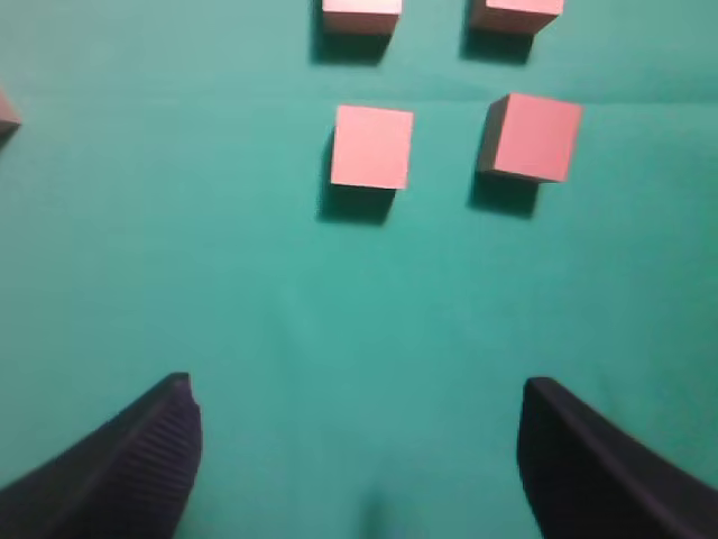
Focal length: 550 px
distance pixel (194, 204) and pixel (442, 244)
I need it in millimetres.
Around 114 mm
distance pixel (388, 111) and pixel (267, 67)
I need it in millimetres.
Around 63 mm
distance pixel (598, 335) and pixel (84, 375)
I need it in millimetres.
Around 239 mm
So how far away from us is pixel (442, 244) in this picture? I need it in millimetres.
Around 255 mm
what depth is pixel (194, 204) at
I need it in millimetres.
Around 248 mm
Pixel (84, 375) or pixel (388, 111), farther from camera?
Pixel (84, 375)
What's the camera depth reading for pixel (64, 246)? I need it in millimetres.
Around 245 mm
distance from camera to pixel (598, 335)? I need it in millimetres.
Around 263 mm
